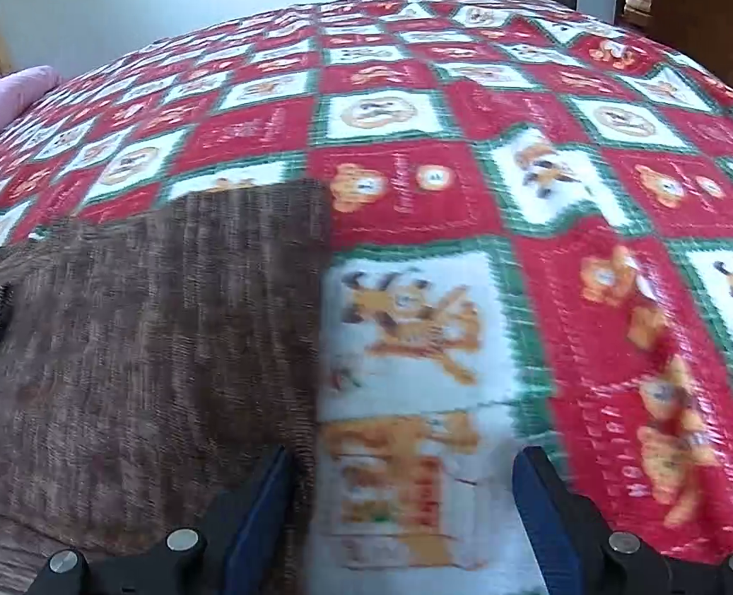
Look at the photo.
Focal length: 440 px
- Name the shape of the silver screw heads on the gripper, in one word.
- Round
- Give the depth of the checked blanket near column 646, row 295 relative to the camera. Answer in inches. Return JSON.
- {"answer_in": 5.3}
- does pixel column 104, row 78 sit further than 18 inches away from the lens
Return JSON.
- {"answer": true}
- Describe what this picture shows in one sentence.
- A brown cloth lies on a red, white and green checked blanket with cartoon animals, with the tips of a gripper's two dark fingers at the bottom edge.
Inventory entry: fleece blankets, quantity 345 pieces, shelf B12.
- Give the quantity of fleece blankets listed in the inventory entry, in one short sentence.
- The listed quantity is 345 pieces.
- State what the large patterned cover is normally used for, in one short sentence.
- It is normally used to cover a bed and keep people warm.
